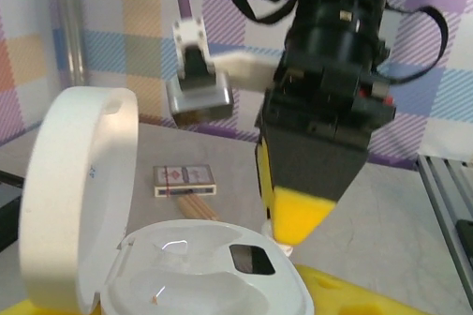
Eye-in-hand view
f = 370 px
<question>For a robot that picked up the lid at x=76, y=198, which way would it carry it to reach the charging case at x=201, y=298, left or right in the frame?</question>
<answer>Right</answer>
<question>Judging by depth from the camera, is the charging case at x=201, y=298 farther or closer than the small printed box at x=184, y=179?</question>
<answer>Closer</answer>
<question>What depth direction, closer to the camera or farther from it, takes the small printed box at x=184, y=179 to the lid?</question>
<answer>Closer</answer>
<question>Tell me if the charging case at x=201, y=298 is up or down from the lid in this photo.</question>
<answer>Down</answer>
